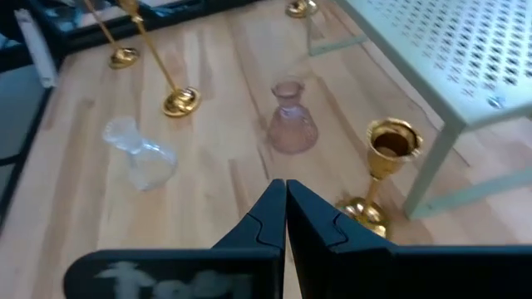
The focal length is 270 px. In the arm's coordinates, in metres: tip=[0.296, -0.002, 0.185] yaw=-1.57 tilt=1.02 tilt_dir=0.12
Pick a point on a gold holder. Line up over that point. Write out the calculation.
Gold holder: pixel (391, 154)
Going straight down, the gripper lands at: (316, 286)
Gap right in the image: about 0.061 m
Gap up in the image: about 0.051 m
Image right, in the arm's axes = (cos(yaw), sin(yaw)) = (cos(-1.57), sin(-1.57)) = (0.001, -1.000)
Image up, in the arm's axes = (-sin(yaw), cos(yaw)) = (1.000, 0.001)
Move = gap right * image right + gap up * image up = 0.061 * (0.001, -1.000) + 0.051 * (1.000, 0.001) = (0.051, -0.061) m
Target = tip + move = (0.296, -0.002) + (0.051, -0.061) = (0.347, -0.063) m
Distance to move = sqrt(0.051^2 + (-0.061)^2) = 0.080 m
Lined up to begin with (within 0.02 m)? 0.080 >= 0.02, so no
